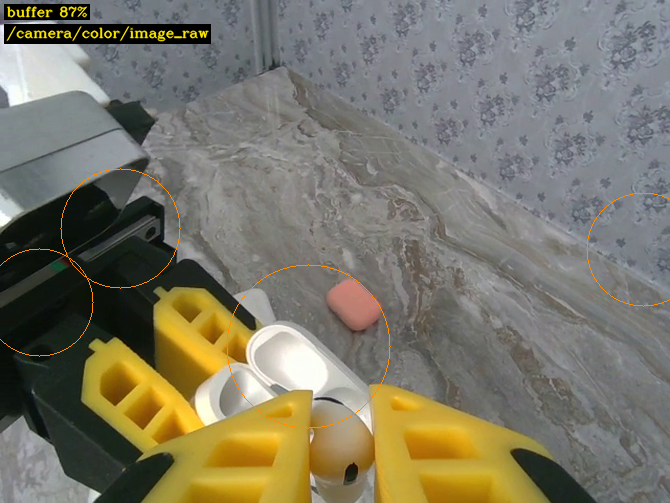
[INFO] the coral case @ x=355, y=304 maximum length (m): 0.06
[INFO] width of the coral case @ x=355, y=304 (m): 0.04
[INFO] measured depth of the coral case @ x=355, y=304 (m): 0.45
